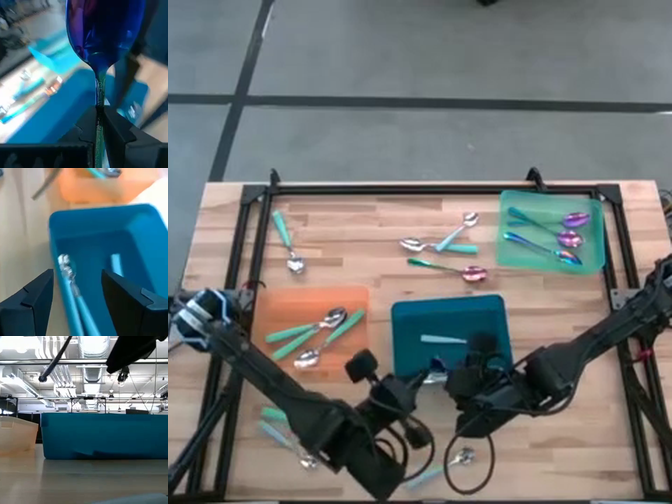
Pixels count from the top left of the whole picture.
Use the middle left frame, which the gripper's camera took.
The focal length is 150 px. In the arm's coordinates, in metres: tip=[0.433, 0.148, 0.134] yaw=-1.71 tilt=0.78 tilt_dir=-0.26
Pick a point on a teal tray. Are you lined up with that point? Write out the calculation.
Teal tray: at (142, 228)
Going straight down, the gripper lands at: (63, 298)
Error right in the picture: about 0.142 m
Error up in the picture: about 0.124 m
Picture right, in the arm's axes = (cos(yaw), sin(yaw)) = (cos(-1.71), sin(-1.71)) = (-0.139, -0.990)
Picture up, in the arm's axes = (-sin(yaw), cos(yaw)) = (0.990, -0.139)
Move = error right * picture right + error up * picture up = 0.142 * (-0.139, -0.990) + 0.124 * (0.990, -0.139) = (0.103, -0.158) m
Target = tip + move = (0.433, 0.148) + (0.103, -0.158) = (0.536, -0.010) m
Distance to move = sqrt(0.103^2 + (-0.158)^2) = 0.189 m
Lined up (within 0.02 m)? 0.189 >= 0.02, so no
